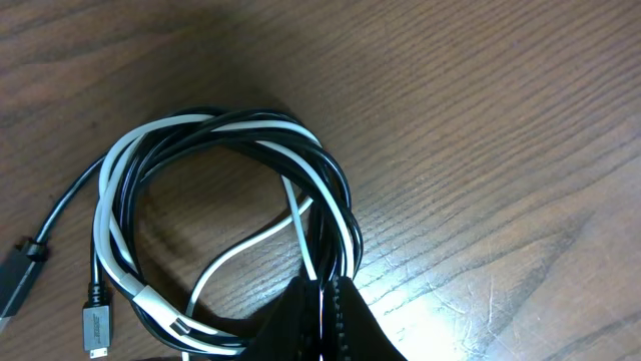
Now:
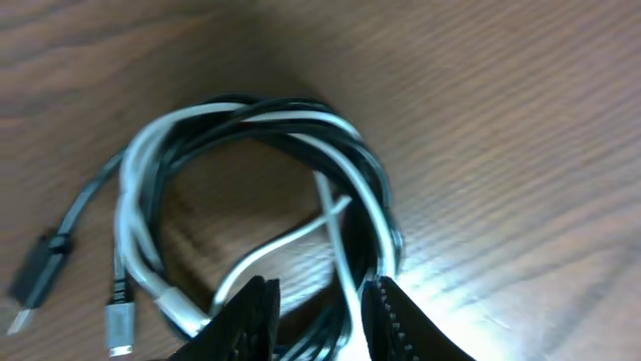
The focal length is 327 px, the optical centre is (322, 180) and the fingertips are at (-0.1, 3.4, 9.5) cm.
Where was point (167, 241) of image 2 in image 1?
[142, 245]
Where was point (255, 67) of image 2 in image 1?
[225, 80]
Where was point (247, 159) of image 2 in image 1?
[218, 165]
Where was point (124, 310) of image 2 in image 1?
[101, 313]
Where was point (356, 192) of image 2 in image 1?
[318, 194]
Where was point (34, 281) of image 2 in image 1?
[10, 289]
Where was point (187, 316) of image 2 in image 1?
[164, 316]
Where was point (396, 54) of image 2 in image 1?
[354, 66]
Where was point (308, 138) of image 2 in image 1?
[274, 145]
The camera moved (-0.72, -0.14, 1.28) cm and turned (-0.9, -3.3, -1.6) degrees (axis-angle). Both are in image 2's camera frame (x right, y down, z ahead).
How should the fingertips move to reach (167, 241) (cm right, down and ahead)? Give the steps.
Same point in image 1: (142, 245)
Lens distortion: small
With the camera's turn undone = (142, 245) rotated by (0.9, 3.3, 1.6) degrees = (165, 233)
Parallax in y = 233 - 241 = -8 px, too small to triangulate
Depth: about 14.5 cm
Right of the camera = (x - centre x) * depth / focal length = (167 - 322) * 14.5 / 327 = -6.9 cm
Down from the camera = (y - centre y) * depth / focal length = (241 - 180) * 14.5 / 327 = 2.7 cm
Offset = (right, down, depth) - fingertips = (-6.9, 2.7, 14.5) - (-0.1, 3.4, 9.5) = (-6.8, -0.7, 5.0) cm
Between the fingers? no
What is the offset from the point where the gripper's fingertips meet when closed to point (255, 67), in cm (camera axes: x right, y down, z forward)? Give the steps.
Same point in image 1: (225, 80)
Lens distortion: small
With the camera's turn undone = (225, 80) rotated by (0.9, 3.3, 1.6) degrees = (248, 74)
Parallax in x = 248 - 255 = -7 px, too small to triangulate
Depth: about 14.1 cm
Right of the camera = (x - centre x) * depth / focal length = (255 - 322) * 14.1 / 327 = -2.9 cm
Down from the camera = (y - centre y) * depth / focal length = (67 - 180) * 14.1 / 327 = -4.9 cm
Offset = (right, down, depth) - fingertips = (-2.9, -4.9, 14.1) - (-0.1, 3.4, 9.5) = (-2.8, -8.3, 4.6) cm
Between the fingers? no
